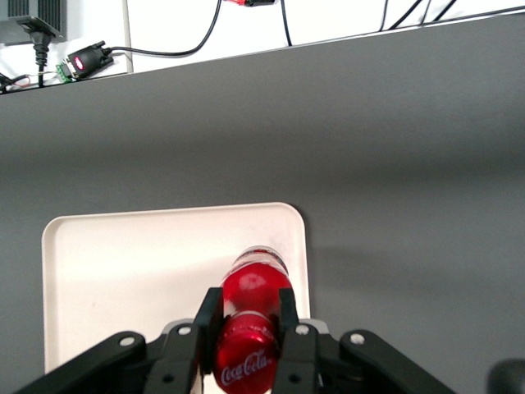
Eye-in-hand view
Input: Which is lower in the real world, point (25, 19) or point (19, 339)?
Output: It's point (19, 339).
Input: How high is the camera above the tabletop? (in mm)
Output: It's 413 millimeters up.
